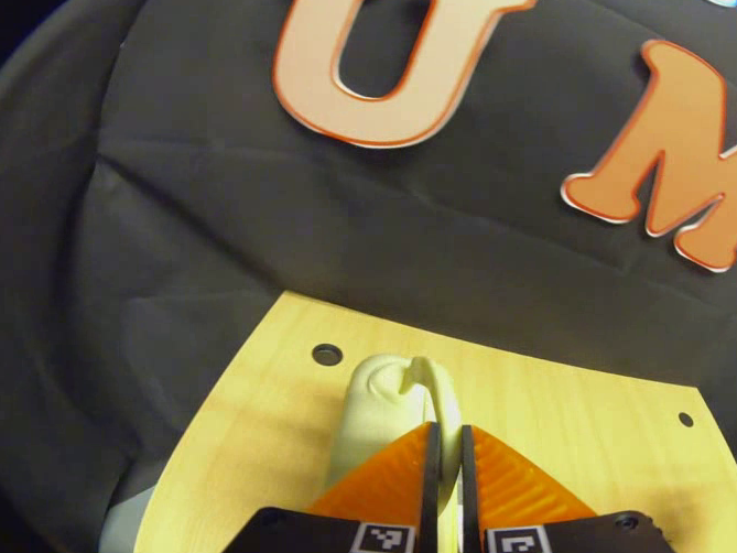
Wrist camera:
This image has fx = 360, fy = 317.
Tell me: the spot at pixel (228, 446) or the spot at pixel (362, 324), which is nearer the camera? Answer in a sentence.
I'd say the spot at pixel (228, 446).
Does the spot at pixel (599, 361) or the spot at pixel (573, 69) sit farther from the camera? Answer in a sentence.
I'd go with the spot at pixel (599, 361).
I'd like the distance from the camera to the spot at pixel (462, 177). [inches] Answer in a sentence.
I'd say 19.0 inches.
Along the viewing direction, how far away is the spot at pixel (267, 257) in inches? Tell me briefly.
Around 27.5 inches.
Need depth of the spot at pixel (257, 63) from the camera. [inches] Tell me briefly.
Looks like 16.7 inches.
